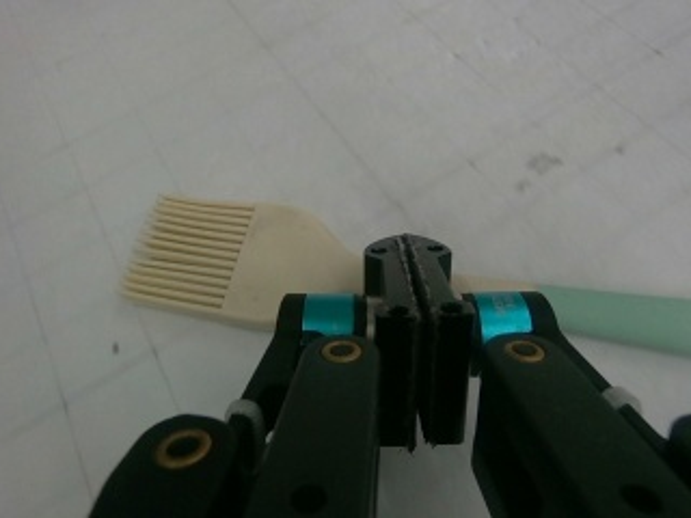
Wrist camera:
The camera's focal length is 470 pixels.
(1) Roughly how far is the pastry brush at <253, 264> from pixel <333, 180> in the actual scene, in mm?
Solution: 32 millimeters
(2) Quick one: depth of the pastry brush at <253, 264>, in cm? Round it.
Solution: 12 centimeters
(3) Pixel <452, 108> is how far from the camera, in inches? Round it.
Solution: 5 inches
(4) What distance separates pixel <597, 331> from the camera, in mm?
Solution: 105 millimeters
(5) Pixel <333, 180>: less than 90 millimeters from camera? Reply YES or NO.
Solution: NO
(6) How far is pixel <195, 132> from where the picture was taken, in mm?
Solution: 144 millimeters
